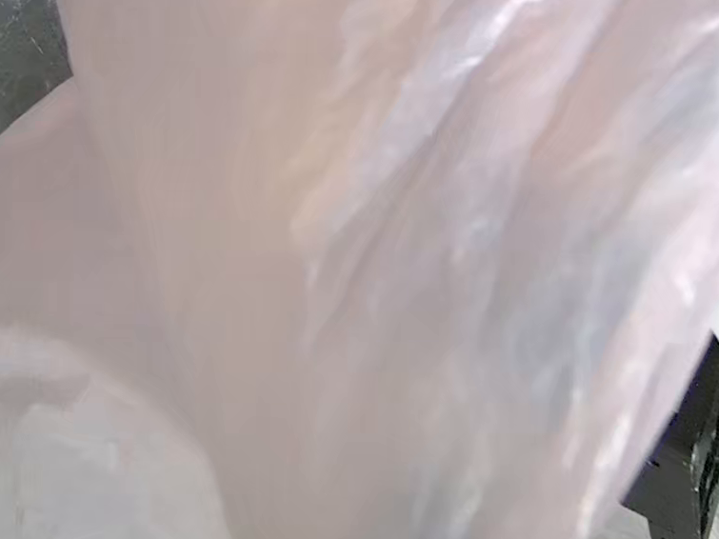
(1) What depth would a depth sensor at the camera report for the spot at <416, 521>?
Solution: 9.6 cm
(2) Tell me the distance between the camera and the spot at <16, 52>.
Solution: 31.1 cm
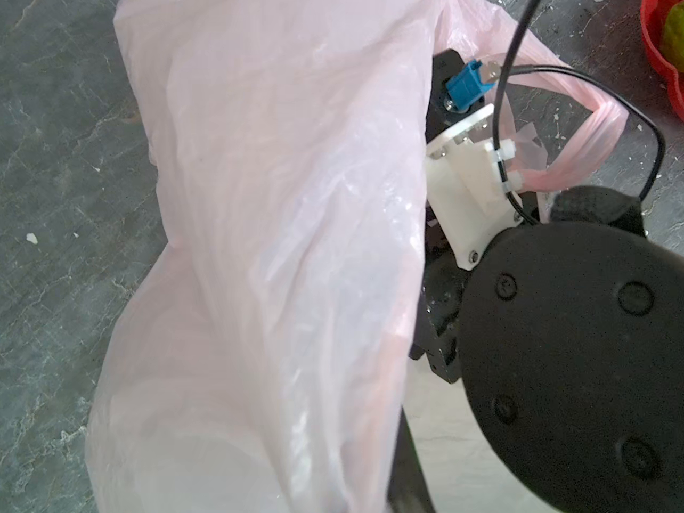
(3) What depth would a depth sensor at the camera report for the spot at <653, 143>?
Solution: 31.3 cm
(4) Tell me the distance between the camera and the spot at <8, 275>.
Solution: 32.3 cm
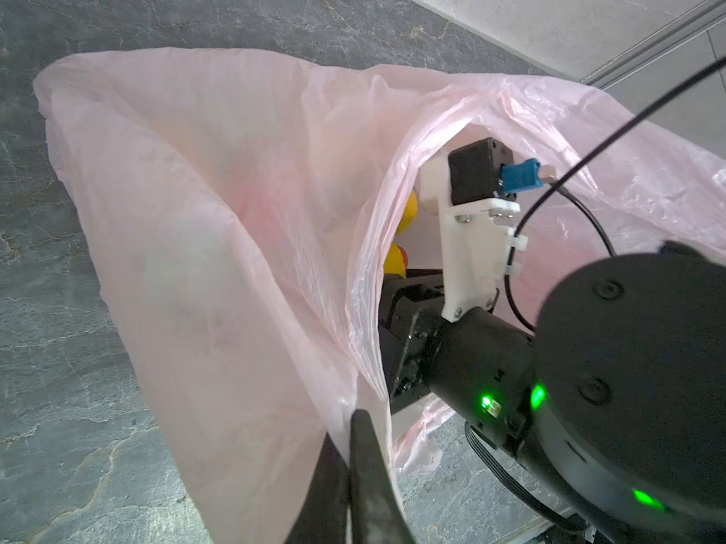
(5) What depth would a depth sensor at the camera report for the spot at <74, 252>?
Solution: 22.8 cm
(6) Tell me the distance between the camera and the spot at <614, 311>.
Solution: 8.6 cm
